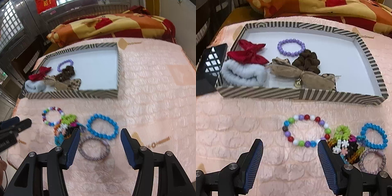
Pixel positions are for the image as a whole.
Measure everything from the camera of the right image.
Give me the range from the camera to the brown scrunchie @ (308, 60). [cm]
Its depth is about 24 cm.
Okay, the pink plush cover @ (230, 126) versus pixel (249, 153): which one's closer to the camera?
Going with pixel (249, 153).
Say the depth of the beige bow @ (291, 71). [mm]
Roughly 215 mm.
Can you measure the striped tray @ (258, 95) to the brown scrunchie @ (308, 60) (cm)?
About 12 cm, straight-line.
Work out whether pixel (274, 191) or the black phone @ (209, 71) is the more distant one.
The black phone @ (209, 71), by depth.
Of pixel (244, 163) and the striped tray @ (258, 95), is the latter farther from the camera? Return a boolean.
True
